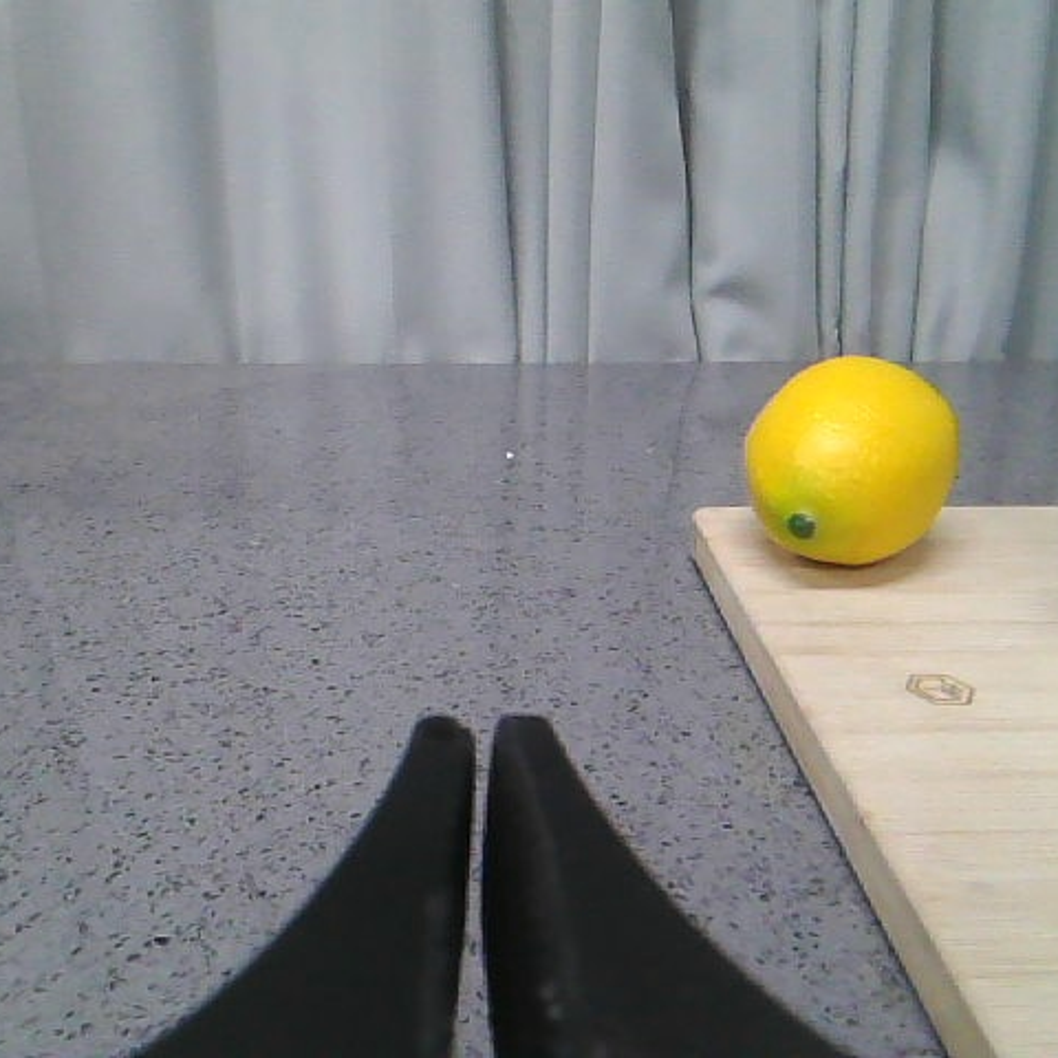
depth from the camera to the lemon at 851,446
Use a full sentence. The camera is separated from the lemon at 851,446 by 34.1 centimetres.
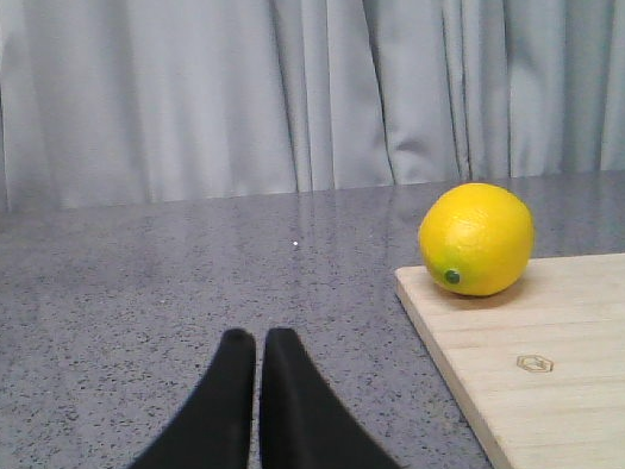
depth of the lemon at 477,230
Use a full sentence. The camera is separated from the lemon at 477,230 by 34.6 centimetres.
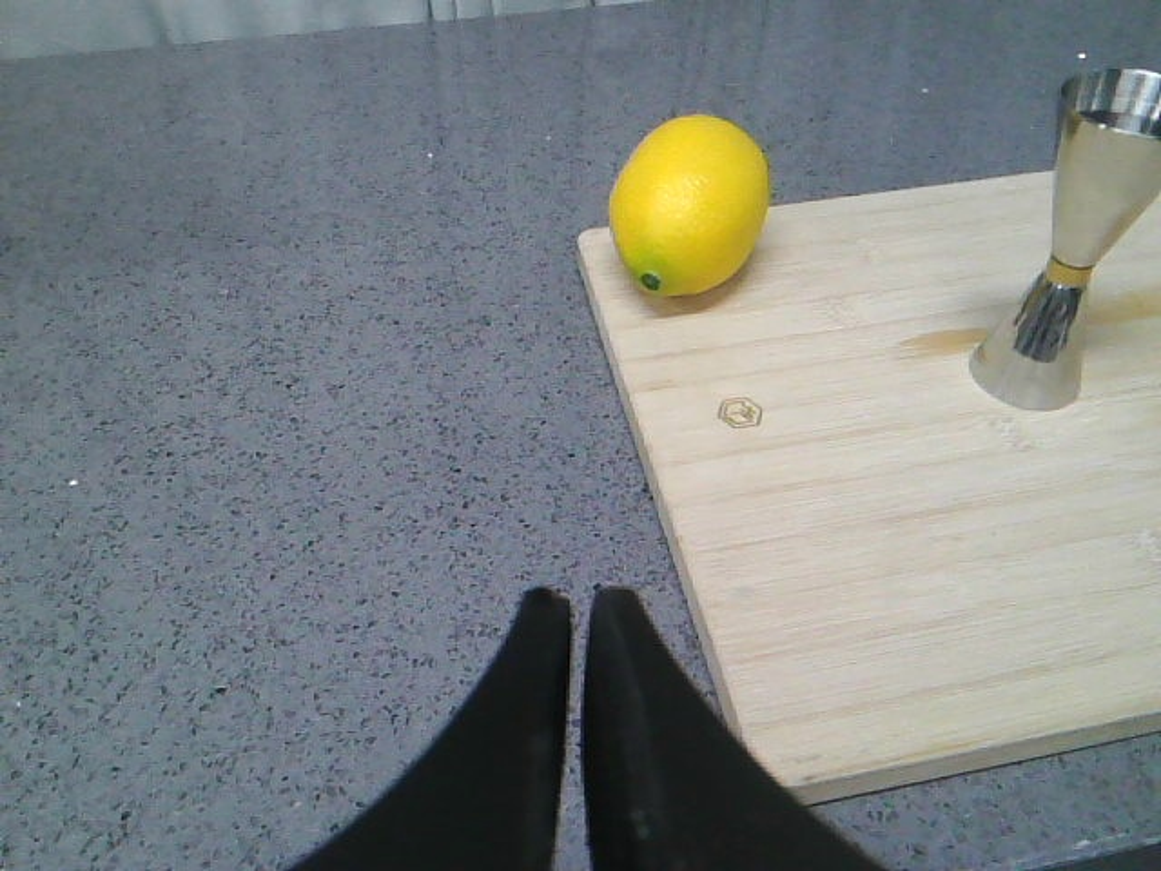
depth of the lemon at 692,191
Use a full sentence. The camera is separated from the lemon at 692,191 by 35.9 centimetres.
